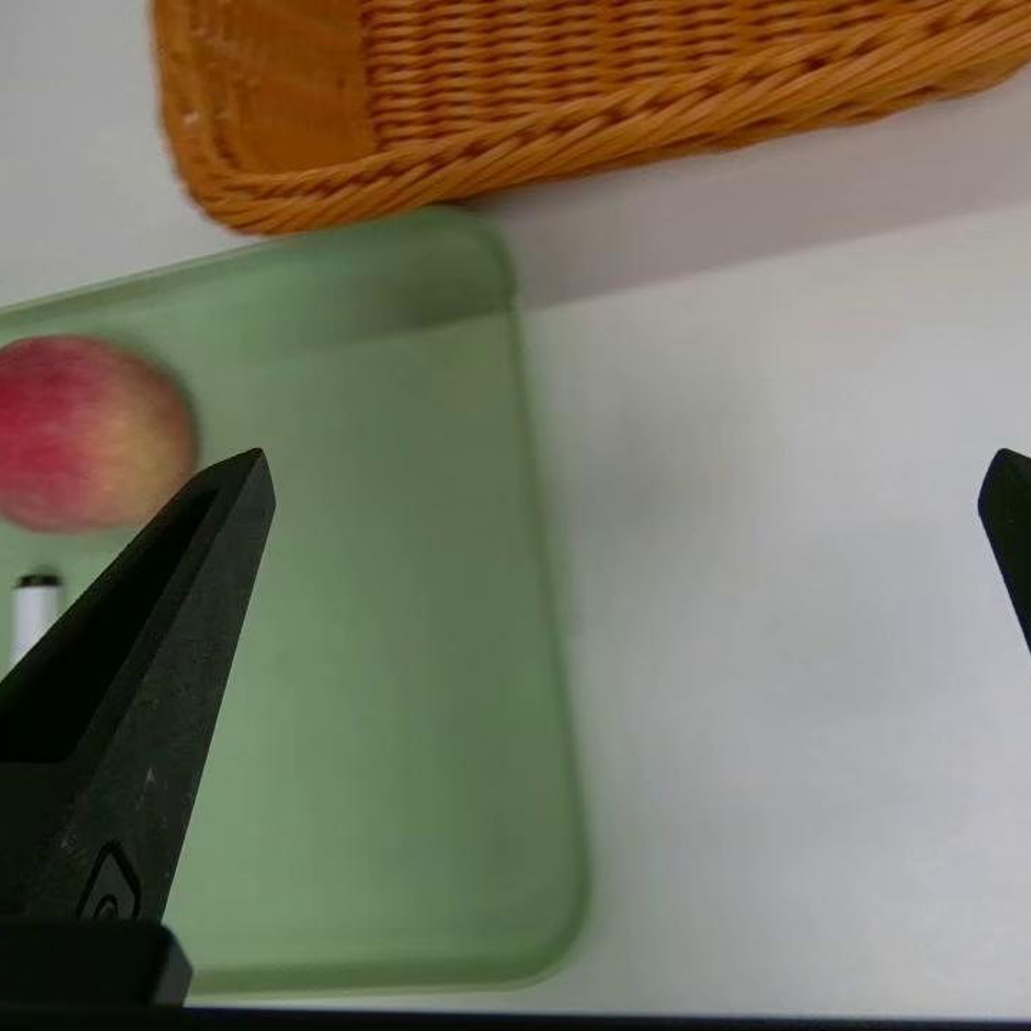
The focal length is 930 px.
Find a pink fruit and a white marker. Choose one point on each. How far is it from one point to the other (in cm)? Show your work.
Pink fruit: at (73, 446), depth ≈ 29.6 cm
White marker: at (36, 592), depth ≈ 35.1 cm
Offset across the image ≈ 6.6 cm
Depth offset = 35.1 - 29.6 = 5.5 cm
Distance = sqrt(offset across the image^2 + depth offset^2) = sqrt(6.6^2 + 5.5^2) = 8.6 cm
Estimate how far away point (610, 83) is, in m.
0.319
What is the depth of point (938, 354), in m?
0.301
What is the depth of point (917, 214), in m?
0.307
